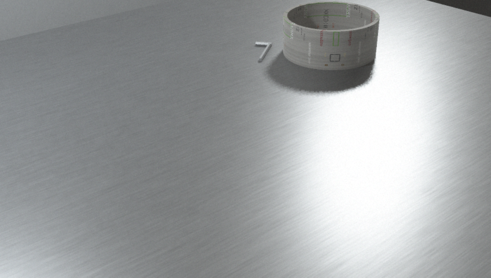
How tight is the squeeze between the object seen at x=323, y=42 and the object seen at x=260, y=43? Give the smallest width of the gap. approx. 18 mm
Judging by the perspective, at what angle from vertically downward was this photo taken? approx. 61°
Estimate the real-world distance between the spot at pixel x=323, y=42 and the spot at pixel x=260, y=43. approx. 116 mm
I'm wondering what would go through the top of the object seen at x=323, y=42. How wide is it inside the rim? approx. 109 mm
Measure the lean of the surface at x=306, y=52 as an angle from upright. approx. 1°
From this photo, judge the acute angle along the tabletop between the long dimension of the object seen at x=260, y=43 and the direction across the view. approx. 75°
